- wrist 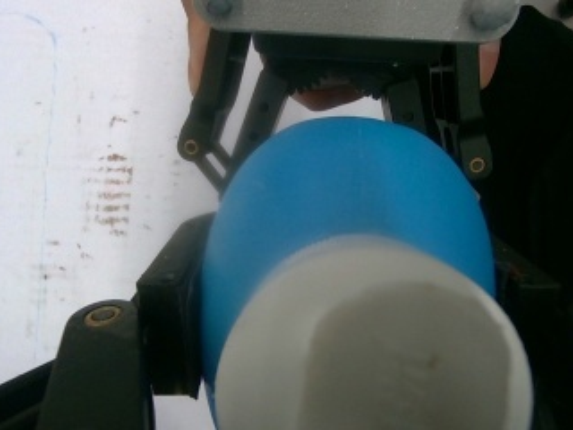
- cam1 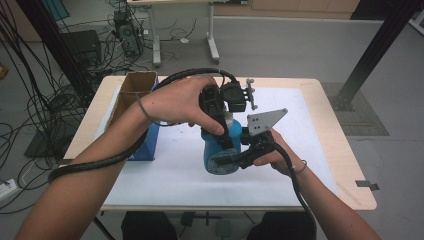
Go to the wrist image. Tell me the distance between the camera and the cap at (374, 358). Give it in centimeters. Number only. 5.1
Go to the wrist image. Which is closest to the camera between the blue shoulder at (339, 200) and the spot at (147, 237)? blue shoulder at (339, 200)
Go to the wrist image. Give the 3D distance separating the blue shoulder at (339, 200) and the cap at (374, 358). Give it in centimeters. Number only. 2.6
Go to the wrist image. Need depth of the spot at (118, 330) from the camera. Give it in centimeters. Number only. 6.6
